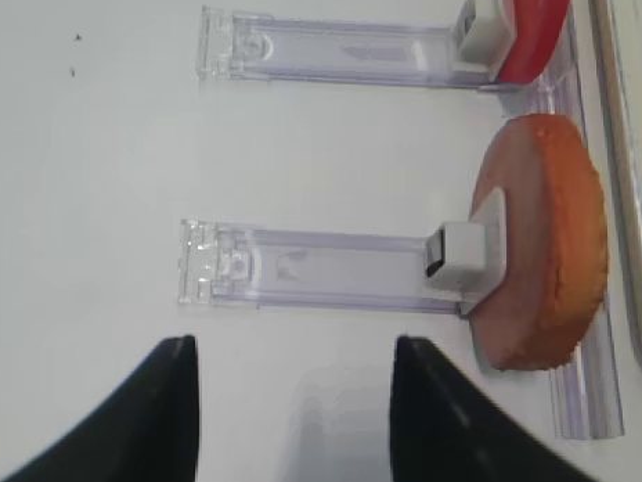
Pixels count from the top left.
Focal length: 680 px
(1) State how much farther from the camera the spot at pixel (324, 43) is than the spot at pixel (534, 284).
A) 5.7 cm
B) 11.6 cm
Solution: B) 11.6 cm
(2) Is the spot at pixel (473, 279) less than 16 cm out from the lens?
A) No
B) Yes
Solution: A) No
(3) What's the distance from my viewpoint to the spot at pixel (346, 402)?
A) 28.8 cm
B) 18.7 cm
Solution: A) 28.8 cm
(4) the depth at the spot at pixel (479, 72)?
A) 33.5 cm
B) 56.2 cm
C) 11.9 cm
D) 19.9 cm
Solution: A) 33.5 cm
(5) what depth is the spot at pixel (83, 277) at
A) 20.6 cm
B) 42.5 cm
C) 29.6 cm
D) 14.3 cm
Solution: C) 29.6 cm
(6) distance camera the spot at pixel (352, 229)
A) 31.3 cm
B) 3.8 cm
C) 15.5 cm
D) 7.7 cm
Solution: A) 31.3 cm
